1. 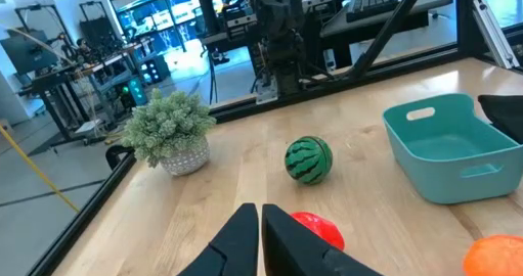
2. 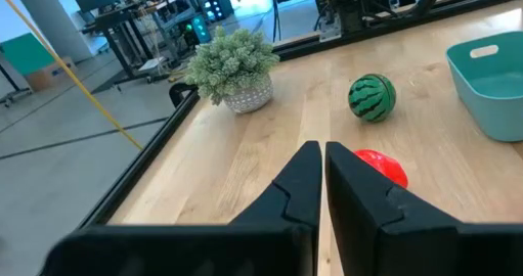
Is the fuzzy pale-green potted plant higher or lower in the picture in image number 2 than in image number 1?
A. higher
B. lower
A.

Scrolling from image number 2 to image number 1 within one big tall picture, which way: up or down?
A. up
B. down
A.

